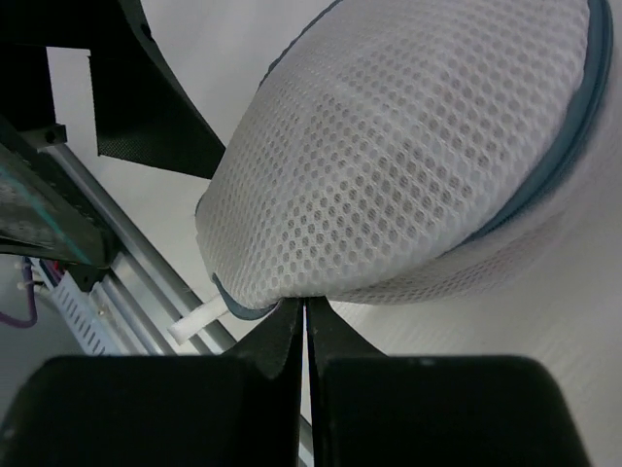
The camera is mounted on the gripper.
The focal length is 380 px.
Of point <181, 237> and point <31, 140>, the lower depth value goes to point <31, 140>.
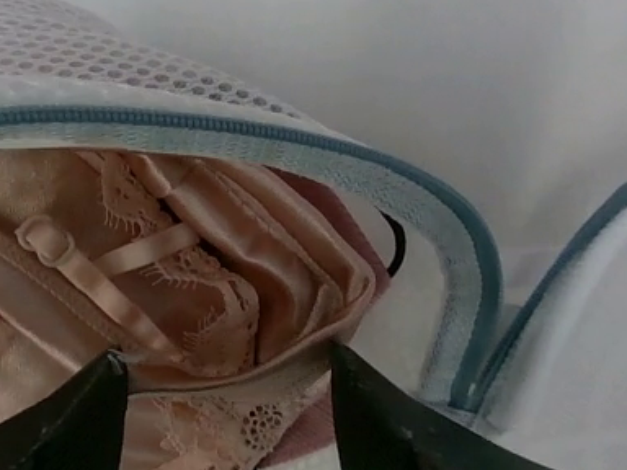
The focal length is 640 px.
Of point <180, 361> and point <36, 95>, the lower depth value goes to point <36, 95>.
